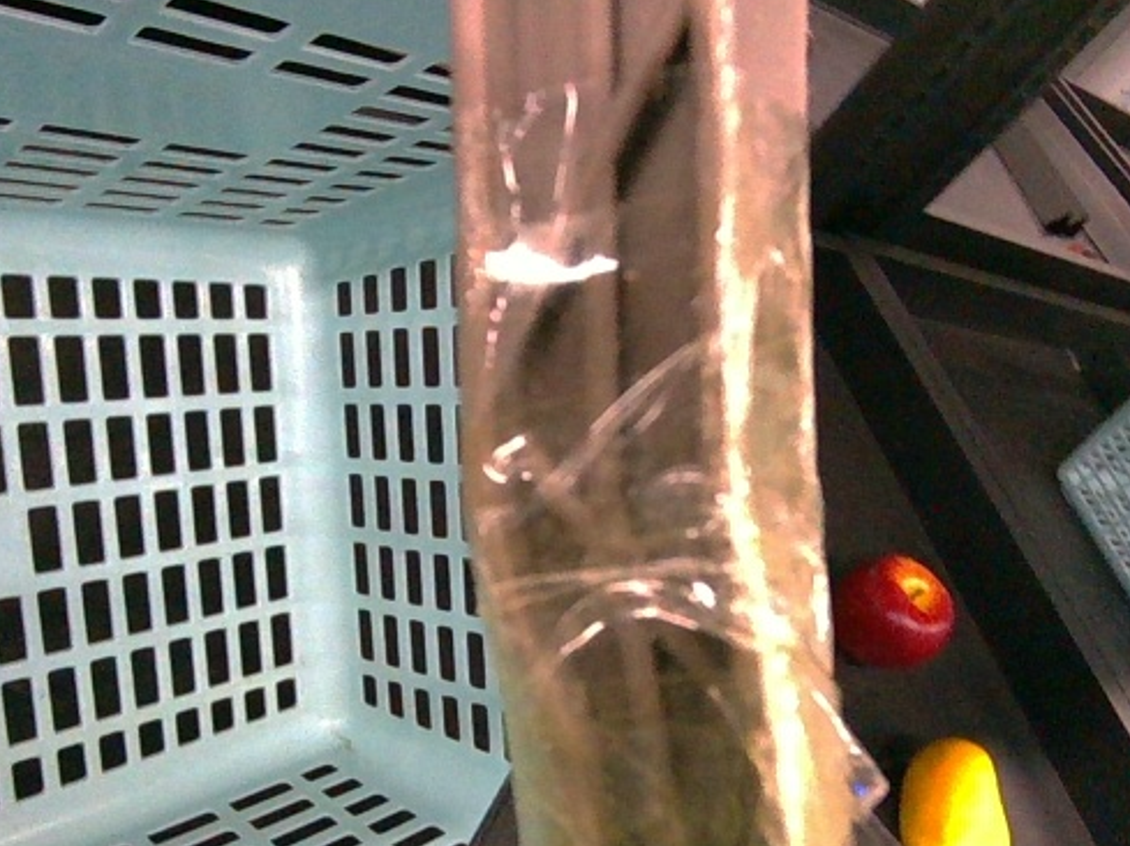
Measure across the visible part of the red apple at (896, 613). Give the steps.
True size ≈ 8.6 cm
Endpoints: (896, 553), (896, 669)
Apparent size = 669 - 553 = 116 px
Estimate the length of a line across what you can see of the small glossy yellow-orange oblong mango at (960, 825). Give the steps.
True size ≈ 6.9 cm
Endpoints: (900, 825), (1008, 825)
Apparent size = 1008 - 900 = 108 px
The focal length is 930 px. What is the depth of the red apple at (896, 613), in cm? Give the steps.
Depth = focal length × true size / apparent size = 930 × 8.6 / 116 = 68.9 cm
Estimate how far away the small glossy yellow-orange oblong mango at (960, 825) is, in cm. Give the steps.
Depth = focal length × true size / apparent size = 930 × 6.9 / 108 = 59.4 cm
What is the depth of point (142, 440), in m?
0.32
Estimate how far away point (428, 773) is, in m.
0.33
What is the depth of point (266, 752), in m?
0.35
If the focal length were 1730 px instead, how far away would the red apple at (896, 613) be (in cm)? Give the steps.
Depth = focal length × true size / apparent size = 1730 × 8.6 / 116 = 128.3 cm
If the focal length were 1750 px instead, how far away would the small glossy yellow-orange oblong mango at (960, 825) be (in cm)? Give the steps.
Depth = focal length × true size / apparent size = 1750 × 6.9 / 108 = 111.8 cm
